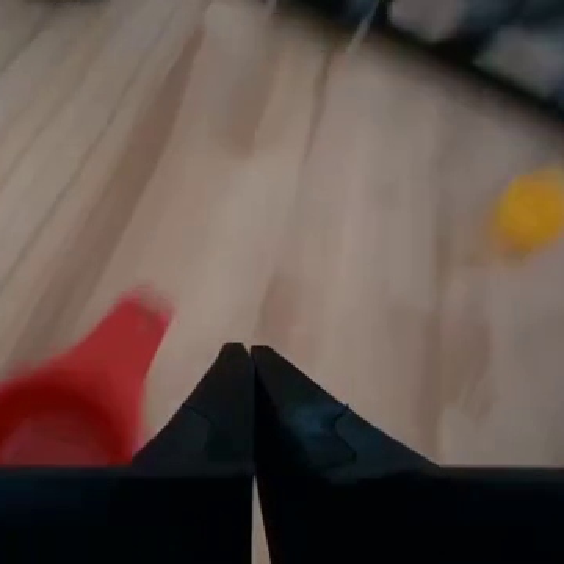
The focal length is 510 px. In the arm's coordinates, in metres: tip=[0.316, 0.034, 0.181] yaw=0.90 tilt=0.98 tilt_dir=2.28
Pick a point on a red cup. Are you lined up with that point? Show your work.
Red cup: at (55, 417)
Going straight down, the gripper lands at: (130, 527)
Error right in the picture ~ -0.046 m
Error up in the picture ~ 0.040 m
Picture right, in the arm's axes = (cos(yaw), sin(yaw)) = (cos(0.90), sin(0.90)) = (0.622, 0.783)
Picture up, in the arm's axes = (-sin(yaw), cos(yaw)) = (-0.783, 0.622)
Move = error right * picture right + error up * picture up = -0.046 * (0.622, 0.783) + 0.040 * (-0.783, 0.622) = (-0.060, -0.011) m
Goal = tip + move = (0.316, 0.034) + (-0.060, -0.011) = (0.256, 0.023) m
Length of the move = sqrt((-0.060)**2 + (-0.011)**2) = 0.061 m
Lined up (within 0.02 m)? 0.061 >= 0.02, so no
